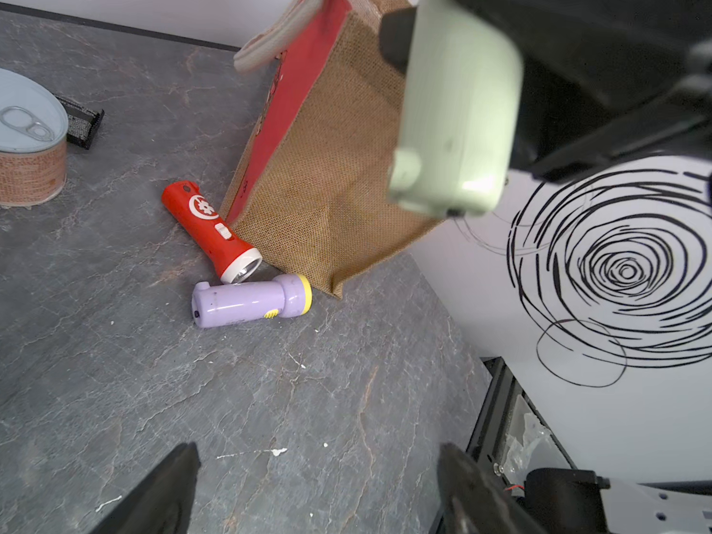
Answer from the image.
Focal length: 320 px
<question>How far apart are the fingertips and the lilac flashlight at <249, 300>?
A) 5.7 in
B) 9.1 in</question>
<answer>B</answer>
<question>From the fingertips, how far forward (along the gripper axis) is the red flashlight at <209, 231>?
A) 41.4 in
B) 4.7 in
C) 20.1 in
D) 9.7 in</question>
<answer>D</answer>
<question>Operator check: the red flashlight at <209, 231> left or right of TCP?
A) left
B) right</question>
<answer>A</answer>
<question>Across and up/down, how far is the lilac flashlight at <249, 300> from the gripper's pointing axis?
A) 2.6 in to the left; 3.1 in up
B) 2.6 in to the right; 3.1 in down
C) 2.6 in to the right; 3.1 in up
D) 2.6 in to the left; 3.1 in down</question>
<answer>D</answer>
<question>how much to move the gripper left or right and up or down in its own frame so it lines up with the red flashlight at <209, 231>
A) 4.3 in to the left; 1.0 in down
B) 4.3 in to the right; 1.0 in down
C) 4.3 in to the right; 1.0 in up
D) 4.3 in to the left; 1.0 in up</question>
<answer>A</answer>
